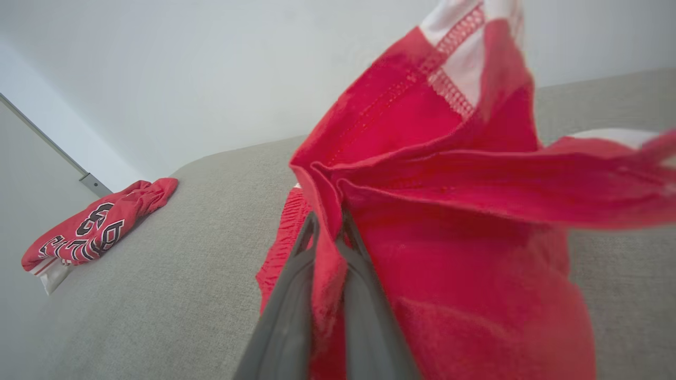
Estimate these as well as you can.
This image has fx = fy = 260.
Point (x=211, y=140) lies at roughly 0.752 meters from the camera.
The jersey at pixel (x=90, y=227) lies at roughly 0.423 meters from the camera.
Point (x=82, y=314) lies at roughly 0.311 meters from the camera.
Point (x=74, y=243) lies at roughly 0.395 meters from the camera.
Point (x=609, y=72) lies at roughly 0.363 meters from the camera.
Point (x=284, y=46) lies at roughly 0.498 meters from the camera.
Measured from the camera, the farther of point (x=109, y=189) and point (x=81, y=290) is point (x=109, y=189).
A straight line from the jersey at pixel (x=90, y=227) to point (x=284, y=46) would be 0.477 meters long.
